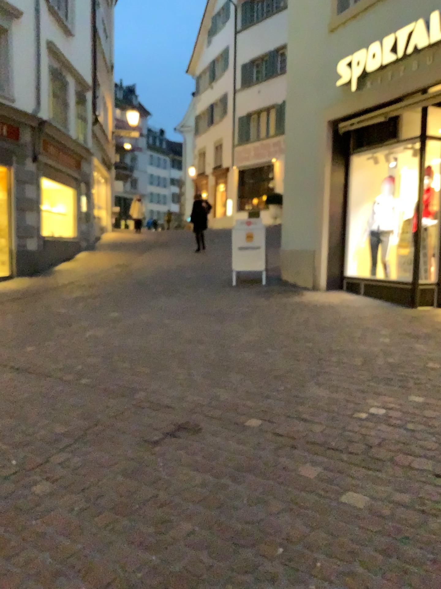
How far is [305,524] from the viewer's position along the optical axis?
6.32ft

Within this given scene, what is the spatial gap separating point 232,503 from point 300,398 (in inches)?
47.7

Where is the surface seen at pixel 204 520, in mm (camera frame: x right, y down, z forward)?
(-61, 936, 2004)

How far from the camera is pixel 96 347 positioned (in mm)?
4695

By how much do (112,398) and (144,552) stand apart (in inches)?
65.7

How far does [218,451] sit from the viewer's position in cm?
256

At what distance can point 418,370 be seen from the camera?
11.8 feet

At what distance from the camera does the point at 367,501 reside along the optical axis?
2.05 metres

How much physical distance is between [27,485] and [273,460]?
3.92ft

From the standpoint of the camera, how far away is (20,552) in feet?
6.29

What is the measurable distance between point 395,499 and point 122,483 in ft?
3.99

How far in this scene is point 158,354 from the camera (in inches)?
172

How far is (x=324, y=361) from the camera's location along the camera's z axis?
12.9 ft

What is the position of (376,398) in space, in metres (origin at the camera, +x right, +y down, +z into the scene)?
(0.99, 0.69, 3.13)

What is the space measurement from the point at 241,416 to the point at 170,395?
24.8 inches

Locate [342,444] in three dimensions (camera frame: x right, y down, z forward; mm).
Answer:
(631, 801, 2551)

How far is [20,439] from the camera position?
9.53 ft
